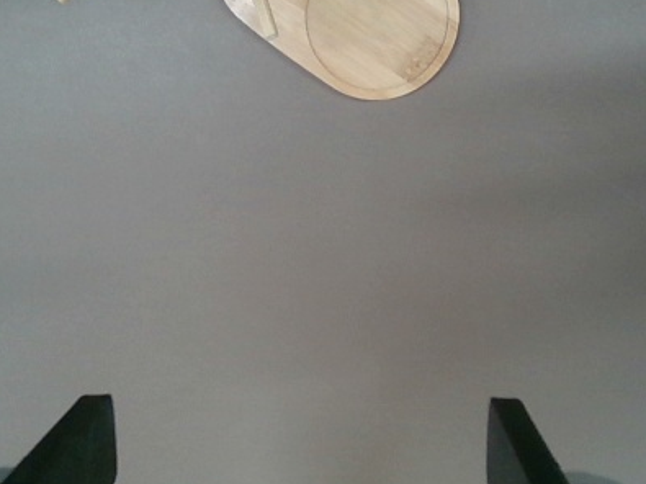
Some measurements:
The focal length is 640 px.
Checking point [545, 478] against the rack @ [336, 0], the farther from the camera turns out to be the rack @ [336, 0].
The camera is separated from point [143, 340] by 62.7 centimeters.
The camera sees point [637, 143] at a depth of 54.8 centimeters.
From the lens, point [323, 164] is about 56.8 centimeters away.
